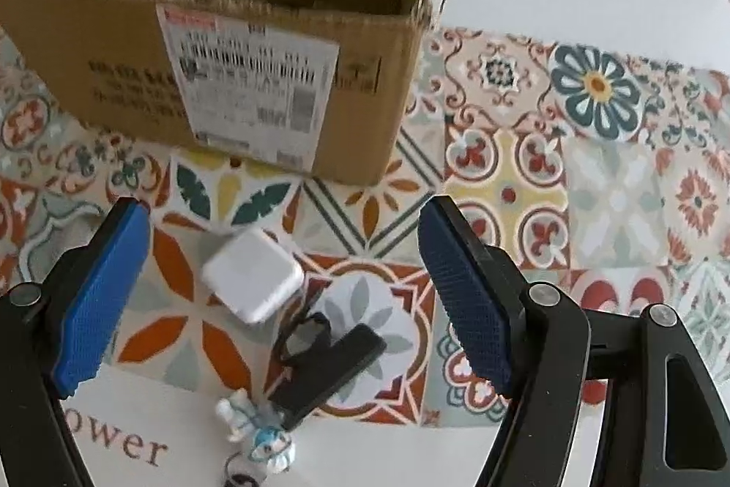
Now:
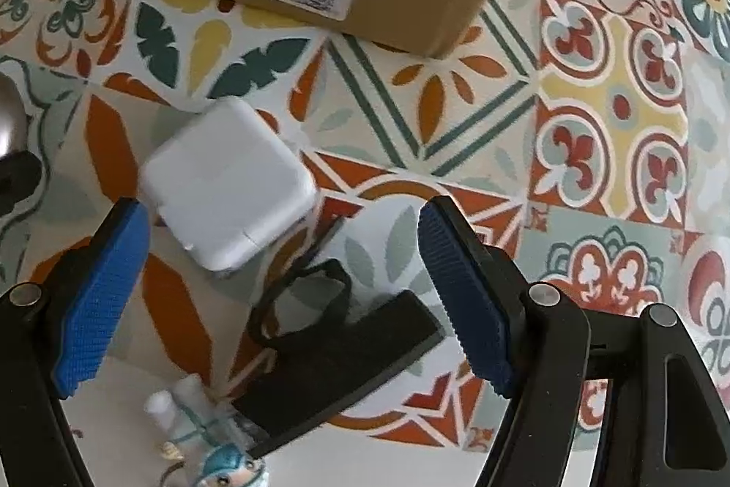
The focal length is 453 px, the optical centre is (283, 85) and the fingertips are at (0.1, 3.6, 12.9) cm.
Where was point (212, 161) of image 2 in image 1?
[241, 263]
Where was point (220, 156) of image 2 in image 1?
[246, 259]
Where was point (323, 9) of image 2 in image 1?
[297, 166]
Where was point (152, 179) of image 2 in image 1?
[208, 276]
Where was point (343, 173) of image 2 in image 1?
[319, 262]
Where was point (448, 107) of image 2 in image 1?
[382, 215]
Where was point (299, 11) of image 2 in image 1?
[283, 167]
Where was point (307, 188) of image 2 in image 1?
[298, 273]
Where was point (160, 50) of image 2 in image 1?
[196, 196]
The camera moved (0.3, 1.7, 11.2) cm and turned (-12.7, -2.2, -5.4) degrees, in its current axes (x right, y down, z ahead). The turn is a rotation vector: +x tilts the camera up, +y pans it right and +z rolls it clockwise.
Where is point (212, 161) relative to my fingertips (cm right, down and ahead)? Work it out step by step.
Same point in image 1: (241, 263)
Lens distortion: small
Without the rotation = (241, 263) rotated by (12.7, 2.2, 5.4) degrees = (249, 151)
Shift in x = 249 − 212 = 37 px
Pixels from centre = 249 − 283 = -34 px
Depth = (focal length × move right − pixels from centre × move ahead) ÷ shift = (453 × 0.3 − (-34) × 11.2) ÷ 37 = (135.9 − (-380.8)) ÷ 37 = 516.7 ÷ 37 = 14.0 cm
Right of the camera = (x − centre x) × depth ÷ focal length = (212 − 283) × 14.0 ÷ 453 = -2.2 cm
Down from the camera = (y − centre y) × depth ÷ focal length = (161 − 85) × 14.0 ÷ 453 = 2.3 cm
From the fingertips = (right, down, depth) − fingertips = (-2.2, 2.3, 14.0) − (0.1, 3.6, 12.9) = (-2.3, -1.3, 1.1) cm
Between the fingers? maybe
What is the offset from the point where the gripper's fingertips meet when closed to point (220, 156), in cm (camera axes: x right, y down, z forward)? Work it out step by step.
Same point in image 1: (246, 259)
Lens distortion: small
Without the rotation = (246, 259) rotated by (12.7, 2.2, 5.4) degrees = (254, 148)
Shift in x = 254 − 220 = 34 px
Pixels from centre = 254 − 283 = -29 px
Depth = (focal length × move right − pixels from centre × move ahead) ÷ shift = (453 × 0.3 − (-29) × 11.2) ÷ 34 = (135.9 − (-324.8)) ÷ 34 = 460.7 ÷ 34 = 13.5 cm
Right of the camera = (x − centre x) × depth ÷ focal length = (220 − 283) × 13.5 ÷ 453 = -1.9 cm
Down from the camera = (y − centre y) × depth ÷ focal length = (156 − 85) × 13.5 ÷ 453 = 2.1 cm
From the fingertips = (right, down, depth) − fingertips = (-1.9, 2.1, 13.5) − (0.1, 3.6, 12.9) = (-2.0, -1.5, 0.6) cm
Between the fingers? maybe
